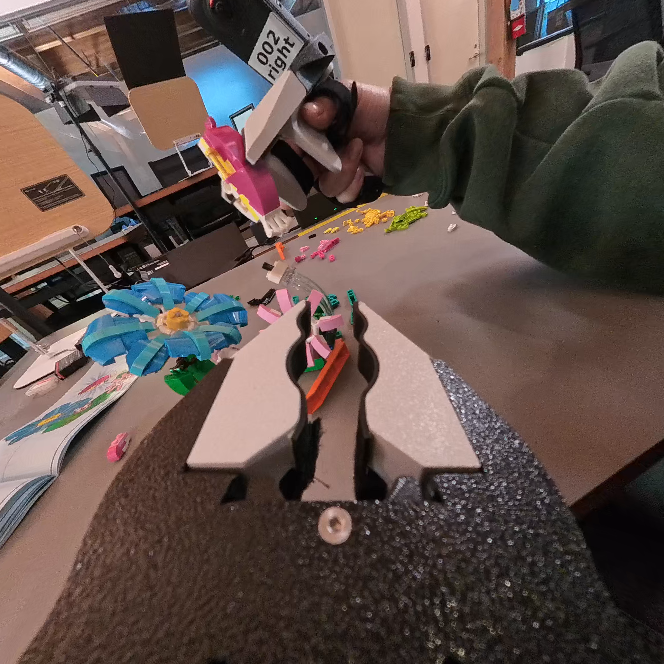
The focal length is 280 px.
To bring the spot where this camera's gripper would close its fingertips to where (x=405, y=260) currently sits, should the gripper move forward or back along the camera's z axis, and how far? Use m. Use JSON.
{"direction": "forward", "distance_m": 0.196}

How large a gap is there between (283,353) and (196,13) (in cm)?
27.1

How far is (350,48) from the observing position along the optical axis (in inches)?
131.60

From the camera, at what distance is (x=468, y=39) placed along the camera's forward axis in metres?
3.78

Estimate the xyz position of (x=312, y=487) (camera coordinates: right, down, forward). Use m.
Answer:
(-0.012, 0.092, 0.166)

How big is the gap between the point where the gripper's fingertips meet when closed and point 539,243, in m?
0.18

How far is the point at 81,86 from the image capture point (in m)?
1.18

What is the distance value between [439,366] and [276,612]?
0.07 metres

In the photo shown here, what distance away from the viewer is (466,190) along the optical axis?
22.5 cm

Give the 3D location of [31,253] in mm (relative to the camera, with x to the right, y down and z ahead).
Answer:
(-458, -120, 425)

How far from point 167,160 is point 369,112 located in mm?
2630

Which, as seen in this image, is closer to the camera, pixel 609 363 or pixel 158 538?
pixel 158 538

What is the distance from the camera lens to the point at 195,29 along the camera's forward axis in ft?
9.61

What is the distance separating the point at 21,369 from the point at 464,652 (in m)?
0.77

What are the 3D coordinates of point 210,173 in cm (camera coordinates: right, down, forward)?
(-65.6, -85.4, 150.4)

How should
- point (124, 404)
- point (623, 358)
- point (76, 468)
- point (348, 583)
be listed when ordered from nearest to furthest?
1. point (348, 583)
2. point (623, 358)
3. point (76, 468)
4. point (124, 404)

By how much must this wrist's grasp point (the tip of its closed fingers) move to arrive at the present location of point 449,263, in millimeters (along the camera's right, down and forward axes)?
(130, -61, 156)

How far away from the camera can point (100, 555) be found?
0.161 ft

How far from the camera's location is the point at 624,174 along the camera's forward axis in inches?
6.63

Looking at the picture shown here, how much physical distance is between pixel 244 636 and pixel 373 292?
0.30 meters

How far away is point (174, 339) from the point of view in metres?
0.20

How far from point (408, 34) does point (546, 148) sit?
4.82m

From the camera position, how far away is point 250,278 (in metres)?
0.49

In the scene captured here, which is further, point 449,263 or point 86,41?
point 86,41

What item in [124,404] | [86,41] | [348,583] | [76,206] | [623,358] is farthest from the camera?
[86,41]

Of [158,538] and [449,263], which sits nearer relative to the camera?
[158,538]

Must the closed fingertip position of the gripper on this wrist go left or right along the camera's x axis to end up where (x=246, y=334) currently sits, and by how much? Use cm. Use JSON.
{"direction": "left", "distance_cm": 10.6}
